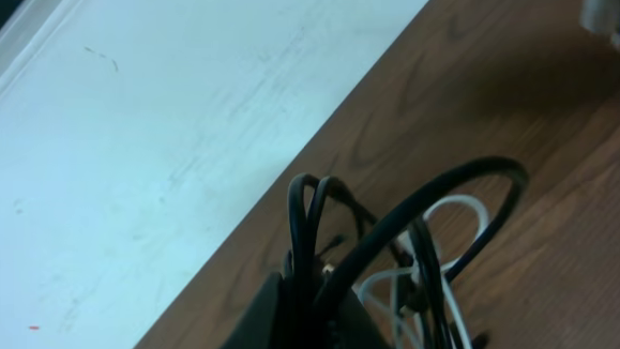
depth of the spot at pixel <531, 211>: 36.4 cm
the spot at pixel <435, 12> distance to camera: 55.5 cm
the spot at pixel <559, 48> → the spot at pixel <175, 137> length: 49.3 cm
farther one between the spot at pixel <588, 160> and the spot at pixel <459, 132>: the spot at pixel <459, 132>
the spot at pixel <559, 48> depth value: 42.1 cm
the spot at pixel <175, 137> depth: 44.9 cm
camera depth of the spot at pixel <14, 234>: 40.0 cm
